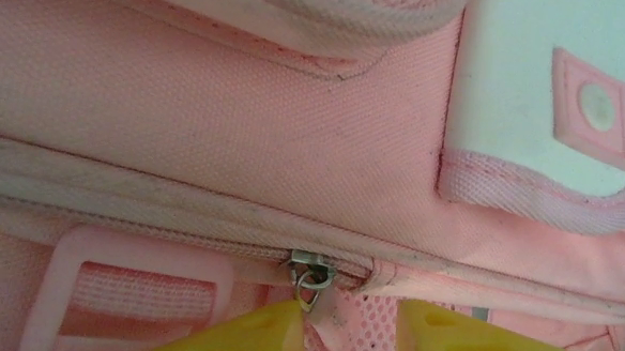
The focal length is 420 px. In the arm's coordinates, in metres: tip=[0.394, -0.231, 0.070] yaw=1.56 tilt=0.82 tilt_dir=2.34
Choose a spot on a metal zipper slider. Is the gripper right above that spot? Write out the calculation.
Metal zipper slider: at (310, 268)
Where the gripper would land: (336, 315)
Error right in the image ≈ -0.009 m
Error up in the image ≈ 0.012 m
Image right, in the arm's axes = (cos(yaw), sin(yaw)) = (cos(1.56), sin(1.56)) = (0.011, 1.000)
Image up, in the arm's axes = (-sin(yaw), cos(yaw)) = (-1.000, 0.011)
Move = error right · image right + error up · image up = -0.009 · (0.011, 1.000) + 0.012 · (-1.000, 0.011) = (-0.012, -0.009) m
New position = tip + move = (0.394, -0.231) + (-0.012, -0.009) = (0.382, -0.240) m
Length of the move = √((-0.012)² + (-0.009)²) = 0.015 m
Lined up (within 0.02 m)? 0.015 < 0.02, so yes
